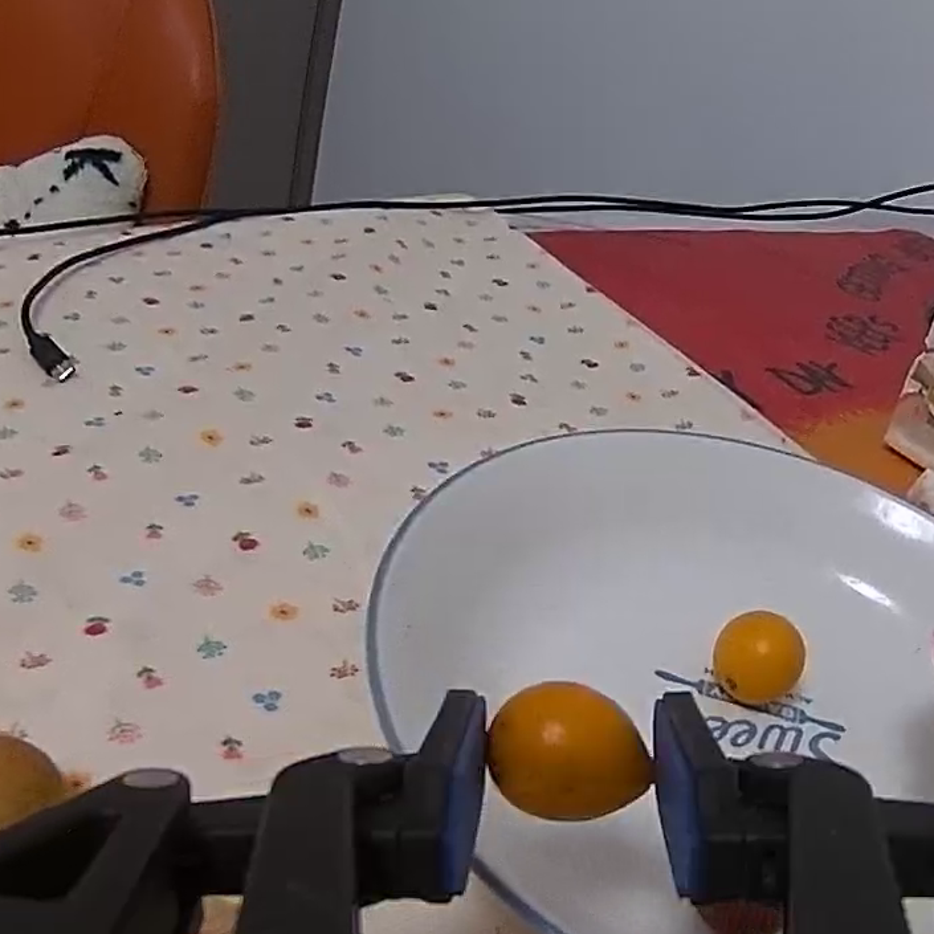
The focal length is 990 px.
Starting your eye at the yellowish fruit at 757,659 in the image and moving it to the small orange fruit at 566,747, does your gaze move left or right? Left.
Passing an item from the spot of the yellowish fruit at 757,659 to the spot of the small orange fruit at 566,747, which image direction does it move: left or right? Left.
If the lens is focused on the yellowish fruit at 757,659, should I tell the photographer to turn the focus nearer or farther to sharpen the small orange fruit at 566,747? Nearer.
